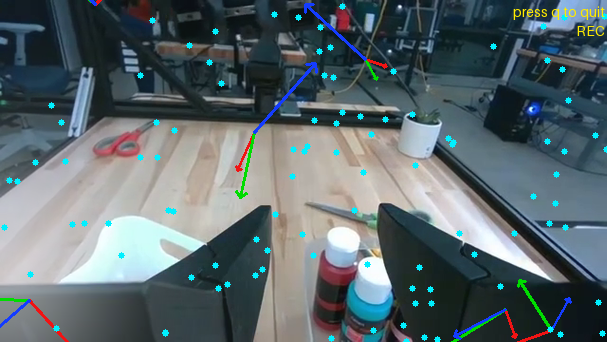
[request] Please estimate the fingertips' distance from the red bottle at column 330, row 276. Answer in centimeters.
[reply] around 15.6 centimetres
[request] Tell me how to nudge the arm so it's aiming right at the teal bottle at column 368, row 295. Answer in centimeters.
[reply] 3.7 centimetres right; 11.0 centimetres down
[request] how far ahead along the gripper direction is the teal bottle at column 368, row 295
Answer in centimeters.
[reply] around 8.3 centimetres
